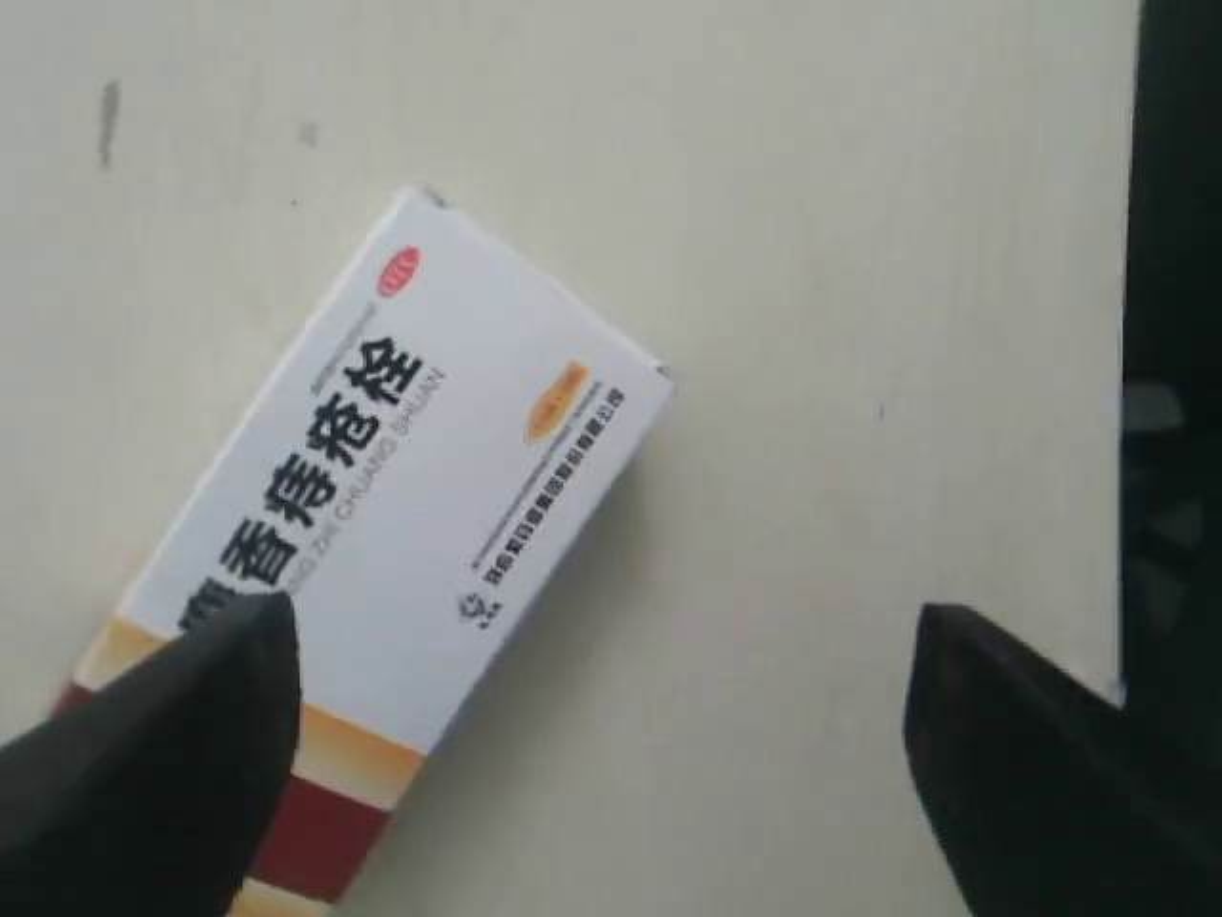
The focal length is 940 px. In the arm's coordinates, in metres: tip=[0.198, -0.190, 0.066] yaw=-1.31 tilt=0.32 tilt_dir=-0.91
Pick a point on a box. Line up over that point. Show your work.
Box: pixel (447, 421)
Where the gripper would land: (537, 537)
Gap right in the picture ≈ -0.015 m
Gap up in the picture ≈ 0.023 m
Picture right, in the arm's axes = (cos(yaw), sin(yaw)) = (cos(-1.31), sin(-1.31)) = (0.258, -0.966)
Picture up, in the arm's axes = (-sin(yaw), cos(yaw)) = (0.966, 0.258)
Move = gap right × picture right + gap up × picture up = -0.015 × (0.258, -0.966) + 0.023 × (0.966, 0.258) = (0.018, 0.020) m
Target = tip + move = (0.198, -0.190) + (0.018, 0.020) = (0.216, -0.170) m
Distance to move = √(0.018² + 0.020²) = 0.027 m
Lined up already (within 0.02 m)? 0.027 ≥ 0.02, so no
